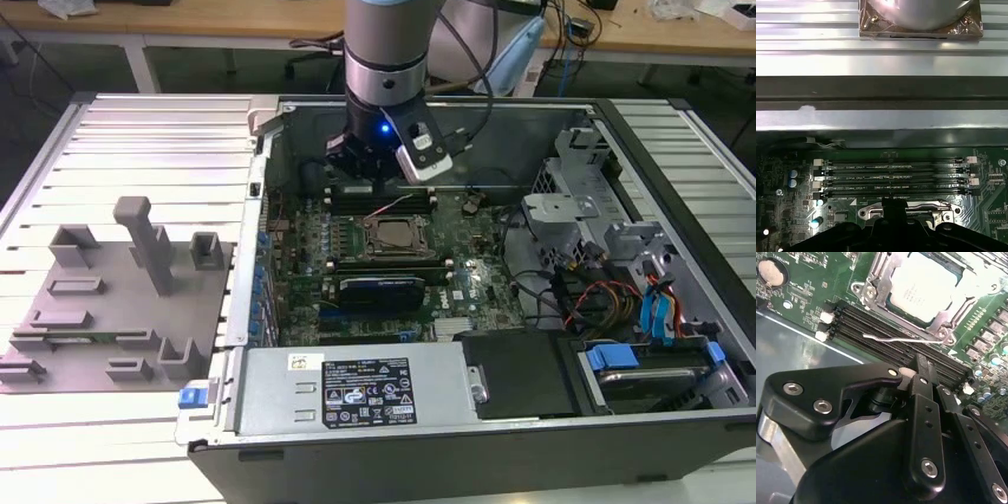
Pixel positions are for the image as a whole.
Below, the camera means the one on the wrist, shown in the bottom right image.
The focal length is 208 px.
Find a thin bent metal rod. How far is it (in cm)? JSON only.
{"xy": [897, 339], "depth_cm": 20.0}
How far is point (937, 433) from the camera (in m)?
0.079
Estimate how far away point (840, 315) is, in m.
0.186
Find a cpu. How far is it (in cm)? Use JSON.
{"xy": [921, 286], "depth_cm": 16.0}
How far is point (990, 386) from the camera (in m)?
0.226
